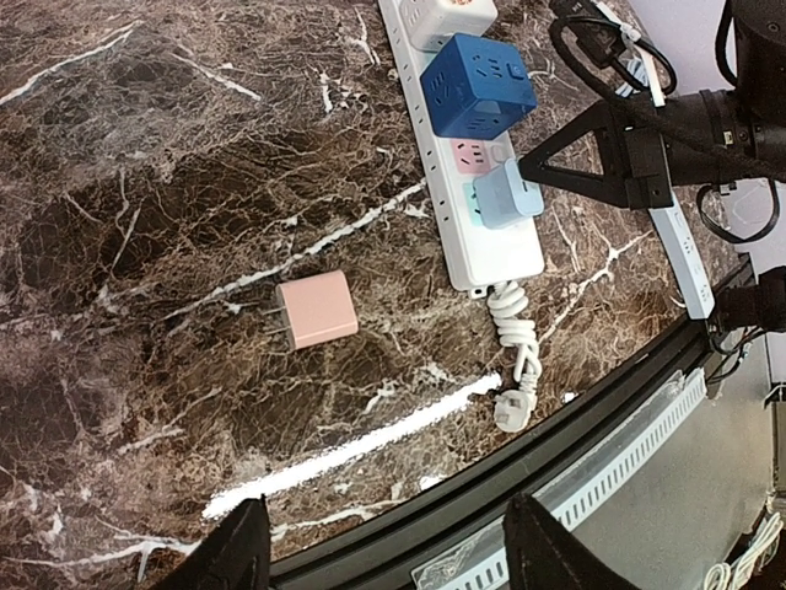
How is the white adapter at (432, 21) positioned relative to the gripper's fingertips? Answer with x, y, z in cm, where the camera axes are x right, y down, z forward.
(3.6, -26.4, 18.2)
